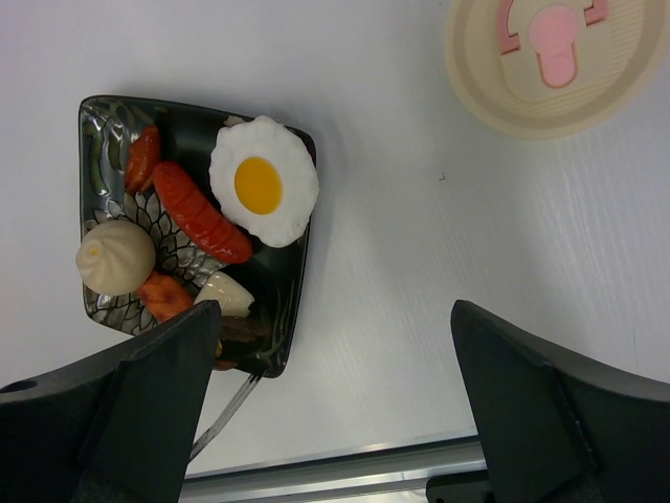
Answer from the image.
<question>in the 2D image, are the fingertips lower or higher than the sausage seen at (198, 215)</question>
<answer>lower</answer>
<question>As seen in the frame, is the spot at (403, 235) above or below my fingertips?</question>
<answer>above</answer>
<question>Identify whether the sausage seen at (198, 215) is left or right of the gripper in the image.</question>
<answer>left</answer>
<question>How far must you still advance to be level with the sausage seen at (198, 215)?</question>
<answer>12.9 cm</answer>
